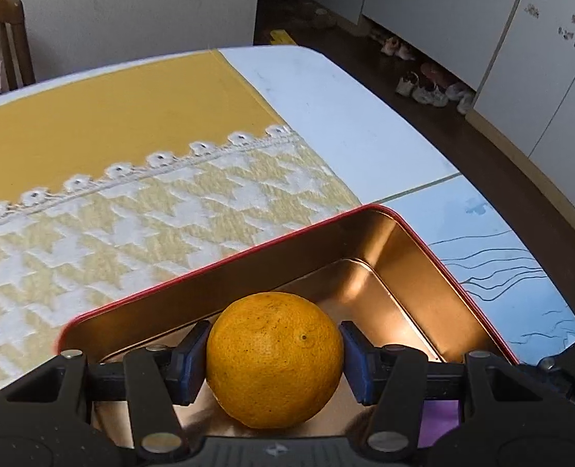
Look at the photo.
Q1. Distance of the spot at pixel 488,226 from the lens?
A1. Approximately 0.31 m.

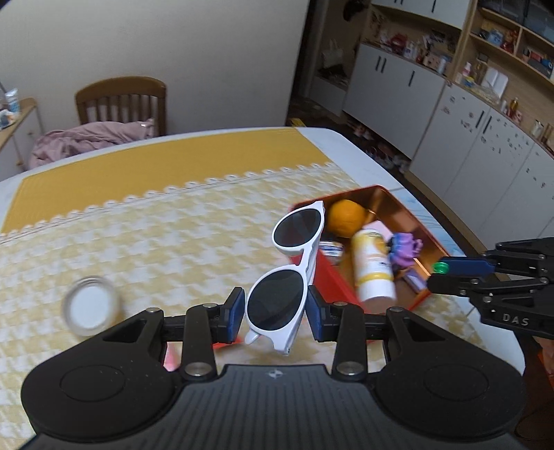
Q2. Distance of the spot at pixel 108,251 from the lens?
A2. Approximately 0.30 m.

